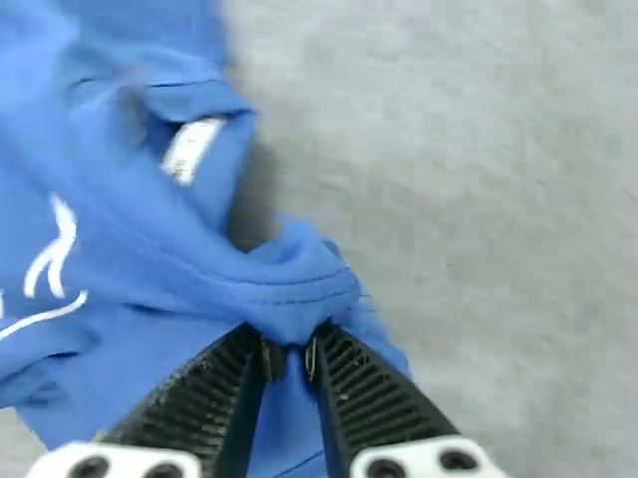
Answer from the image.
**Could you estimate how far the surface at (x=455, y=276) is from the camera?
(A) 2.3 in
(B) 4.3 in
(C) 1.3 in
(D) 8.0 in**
D

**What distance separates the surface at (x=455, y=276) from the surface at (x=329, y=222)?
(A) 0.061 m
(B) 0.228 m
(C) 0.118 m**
A

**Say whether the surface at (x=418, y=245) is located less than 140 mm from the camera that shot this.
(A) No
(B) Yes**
A

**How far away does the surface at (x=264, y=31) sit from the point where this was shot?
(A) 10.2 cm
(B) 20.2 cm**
B

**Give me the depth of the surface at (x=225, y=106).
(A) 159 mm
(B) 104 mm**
A

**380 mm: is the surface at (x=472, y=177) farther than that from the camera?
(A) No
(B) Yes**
A

